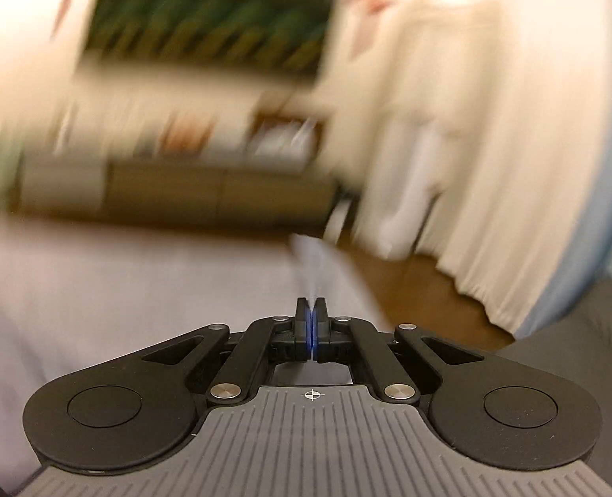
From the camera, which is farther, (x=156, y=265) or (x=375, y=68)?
(x=375, y=68)

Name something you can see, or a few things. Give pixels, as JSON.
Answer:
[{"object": "dark sofa", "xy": [566, 326]}]

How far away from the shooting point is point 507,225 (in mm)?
1317

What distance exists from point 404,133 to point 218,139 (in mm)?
1013

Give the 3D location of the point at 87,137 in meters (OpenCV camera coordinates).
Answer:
(-1.188, -0.586, 1.177)

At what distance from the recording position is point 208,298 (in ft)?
1.465

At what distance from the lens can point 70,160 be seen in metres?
1.035

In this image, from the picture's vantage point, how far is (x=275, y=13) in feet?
3.765

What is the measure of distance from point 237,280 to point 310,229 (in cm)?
107.4

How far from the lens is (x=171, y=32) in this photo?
106.0cm

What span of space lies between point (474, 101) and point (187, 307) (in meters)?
1.749

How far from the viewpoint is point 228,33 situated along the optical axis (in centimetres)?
115.1

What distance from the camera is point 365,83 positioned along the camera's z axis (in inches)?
62.65

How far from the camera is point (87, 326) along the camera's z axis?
0.322 metres

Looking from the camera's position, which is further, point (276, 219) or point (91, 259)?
point (276, 219)

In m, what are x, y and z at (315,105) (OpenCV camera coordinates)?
(0.053, -0.841, 1.595)

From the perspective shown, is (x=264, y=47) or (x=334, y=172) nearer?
(x=264, y=47)

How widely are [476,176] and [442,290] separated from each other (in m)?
0.692
